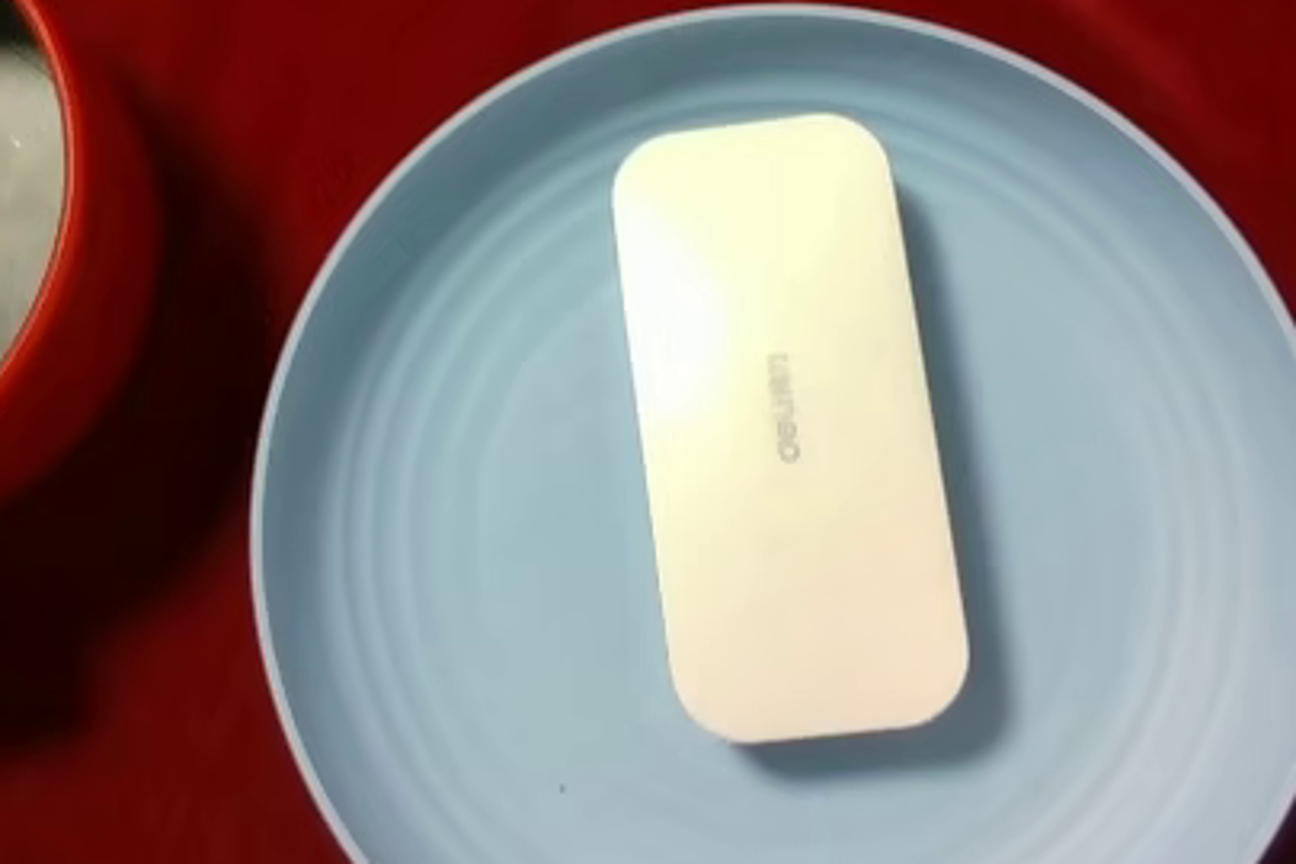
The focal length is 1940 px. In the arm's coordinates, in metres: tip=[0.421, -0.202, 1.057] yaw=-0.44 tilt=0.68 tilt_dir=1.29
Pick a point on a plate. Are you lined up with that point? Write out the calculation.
Plate: pixel (504, 760)
Where the gripper would land if it went straight down: (670, 742)
Offset right in the image ≈ -0.037 m
Offset up in the image ≈ -0.004 m
Image right, in the arm's axes = (cos(yaw), sin(yaw)) = (cos(-0.44), sin(-0.44)) = (0.905, -0.426)
Image up, in the arm's axes = (-sin(yaw), cos(yaw)) = (0.426, 0.905)
Move = offset right × image right + offset up × image up = -0.037 × (0.905, -0.426) + (-0.004) × (0.426, 0.905) = (-0.035, 0.012) m
New position = tip + move = (0.421, -0.202) + (-0.035, 0.012) = (0.386, -0.190) m
Length of the move = √((-0.035)² + 0.012²) = 0.037 m
Lined up (within 0.02 m)? 0.037 ≥ 0.02, so no
